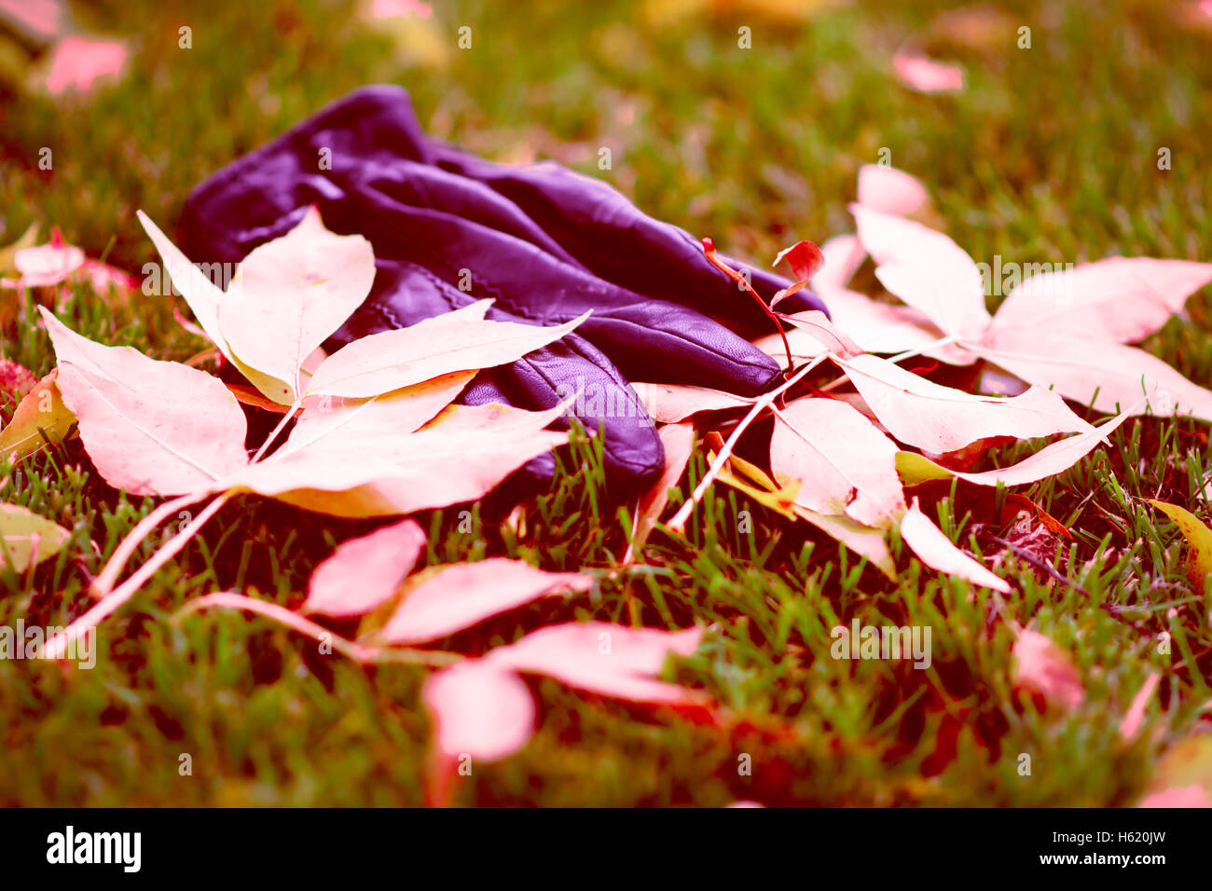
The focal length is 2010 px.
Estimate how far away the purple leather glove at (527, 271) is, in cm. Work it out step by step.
Edge pixels: (241, 158), (758, 392)
Actual size ≈ 21.5 cm
Size in pixels = √((758 − 241)² + (392 − 158)²) = 567 px
Depth = focal length × actual size ÷ size in pixels = 2010 × 21.5 ÷ 567 = 76.2 cm
